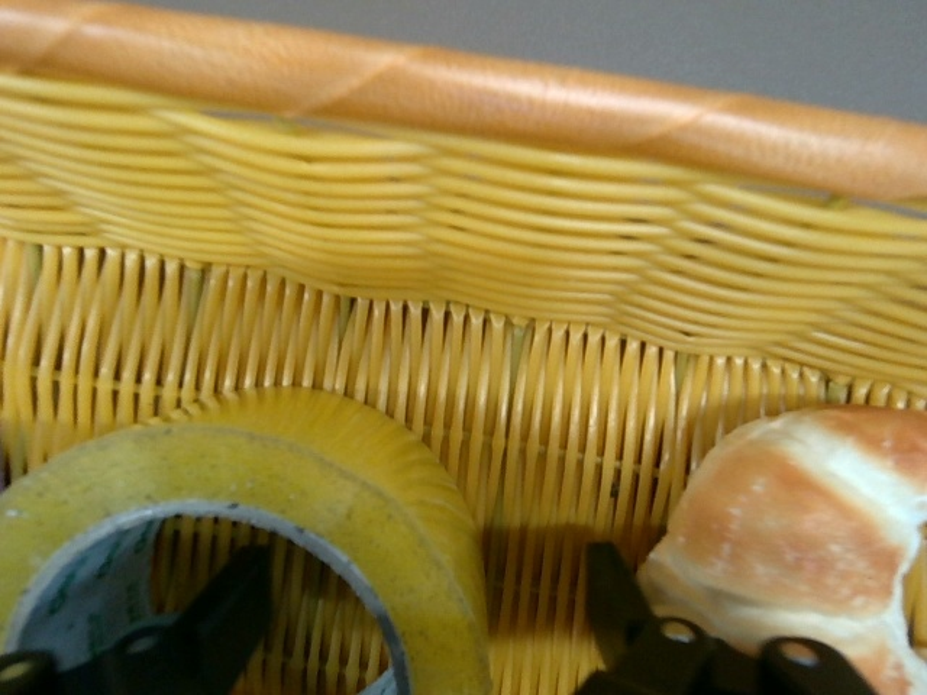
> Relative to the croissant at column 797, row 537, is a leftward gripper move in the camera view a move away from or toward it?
away from
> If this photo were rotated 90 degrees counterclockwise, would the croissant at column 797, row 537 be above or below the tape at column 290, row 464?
above
